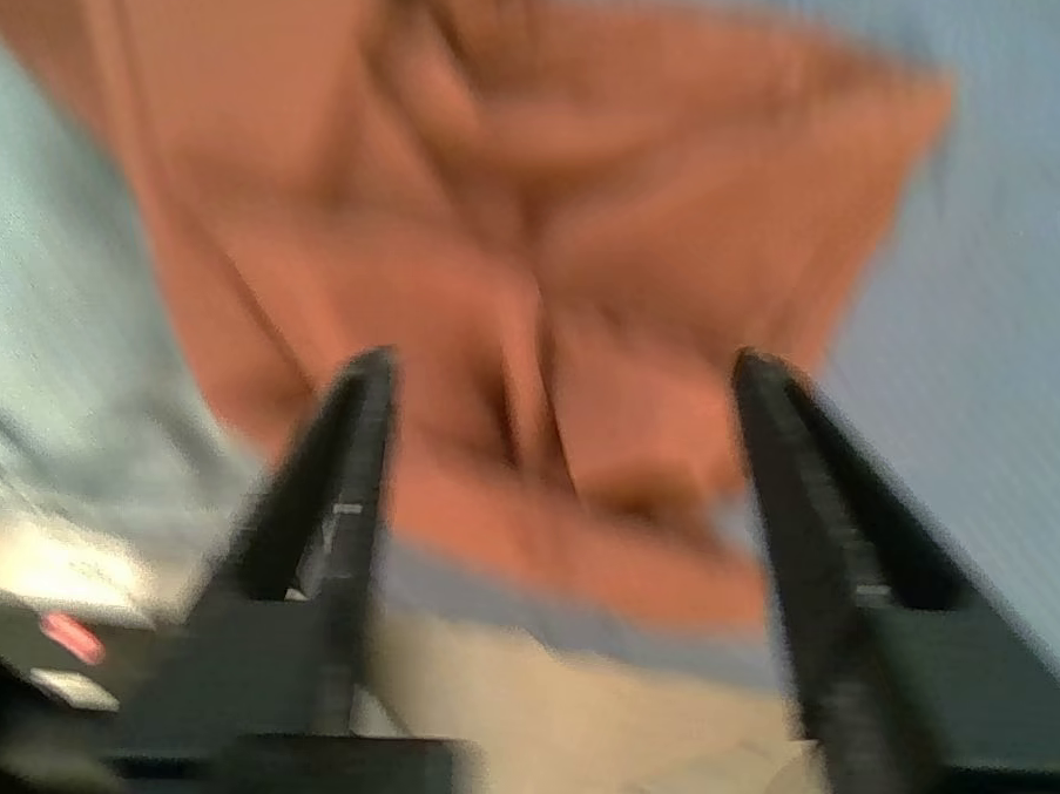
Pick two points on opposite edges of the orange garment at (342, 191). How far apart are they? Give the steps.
Real size ≈ 30.2 cm
Edges: (40, 82), (816, 363)
Size in the image = √((816 − 40)² + (363 − 82)²) = 825 px
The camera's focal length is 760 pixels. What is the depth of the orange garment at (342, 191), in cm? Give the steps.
Distance from the camera = focal length × real size / size in the image = 760 × 30.2 / 825 = 27.8 cm
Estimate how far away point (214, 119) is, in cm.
27.8
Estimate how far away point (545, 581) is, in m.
0.288
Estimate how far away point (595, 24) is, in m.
0.271
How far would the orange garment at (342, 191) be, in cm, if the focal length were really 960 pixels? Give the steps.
Distance from the camera = focal length × real size / size in the image = 960 × 30.2 / 825 = 35.1 cm
